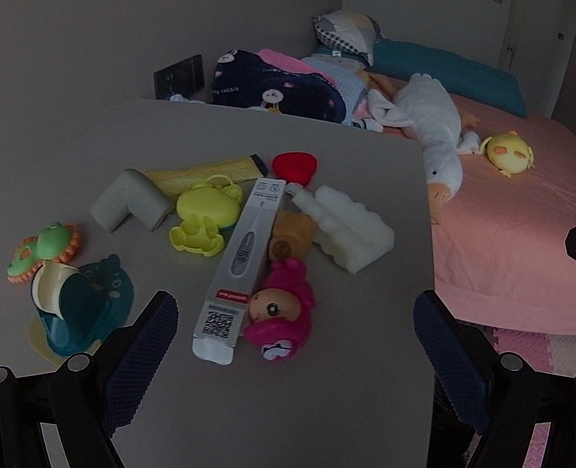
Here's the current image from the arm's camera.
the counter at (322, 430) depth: 6.3 inches.
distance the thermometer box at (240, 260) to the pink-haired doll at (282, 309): 2.1 inches.
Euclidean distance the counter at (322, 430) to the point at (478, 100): 80.9 inches.
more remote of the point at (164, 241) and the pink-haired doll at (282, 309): The point at (164, 241).
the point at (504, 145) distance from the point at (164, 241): 46.3 inches.
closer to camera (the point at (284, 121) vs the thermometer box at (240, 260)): The thermometer box at (240, 260).
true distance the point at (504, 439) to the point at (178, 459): 6.5 inches.
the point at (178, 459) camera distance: 5.5 inches.
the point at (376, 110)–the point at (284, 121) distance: 27.6 inches.
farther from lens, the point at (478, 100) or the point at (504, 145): The point at (478, 100).
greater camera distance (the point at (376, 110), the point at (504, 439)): The point at (376, 110).
